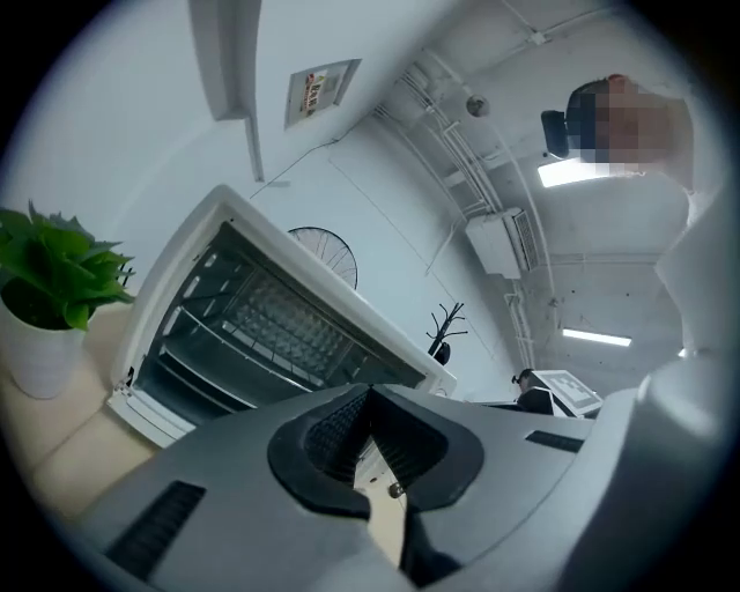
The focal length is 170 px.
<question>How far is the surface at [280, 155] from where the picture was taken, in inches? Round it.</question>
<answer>41 in</answer>
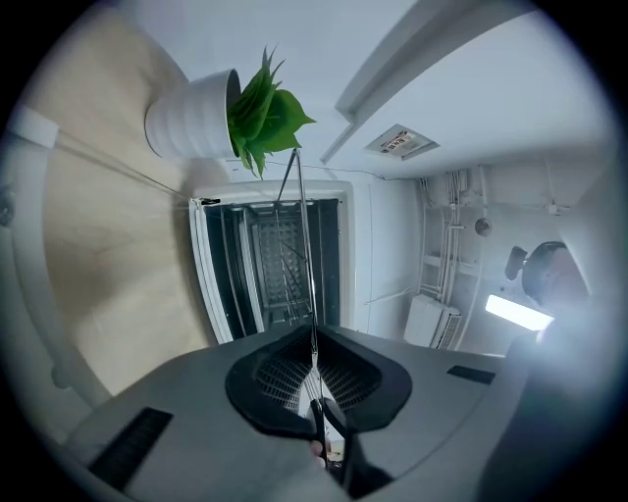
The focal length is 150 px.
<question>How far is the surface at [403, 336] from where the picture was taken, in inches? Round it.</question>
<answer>94 in</answer>
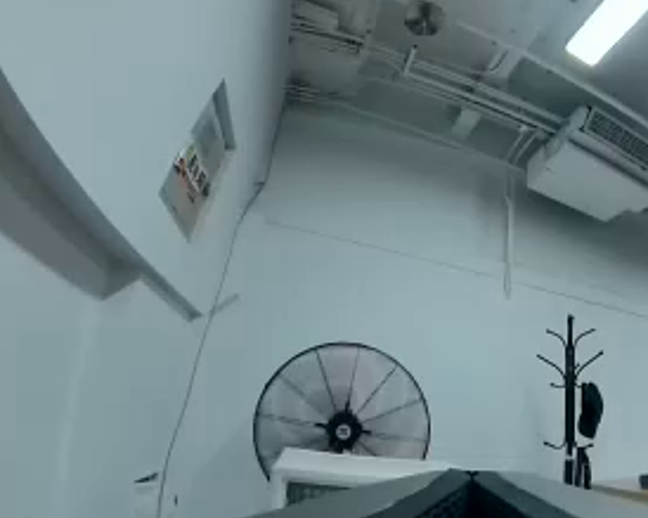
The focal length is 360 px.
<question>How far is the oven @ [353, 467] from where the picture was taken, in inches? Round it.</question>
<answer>26 in</answer>
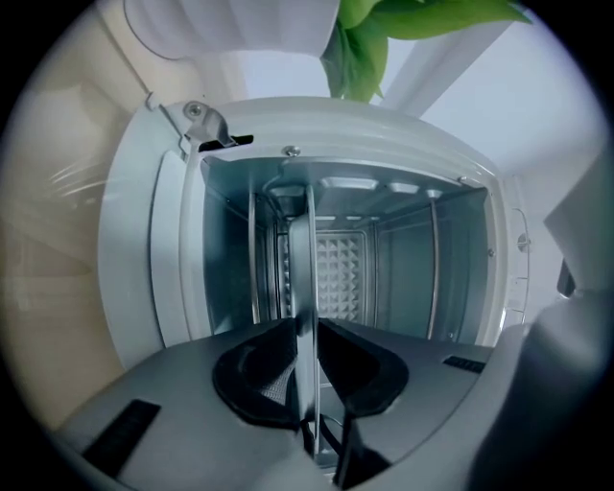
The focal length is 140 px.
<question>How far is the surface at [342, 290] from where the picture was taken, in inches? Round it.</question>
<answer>12 in</answer>
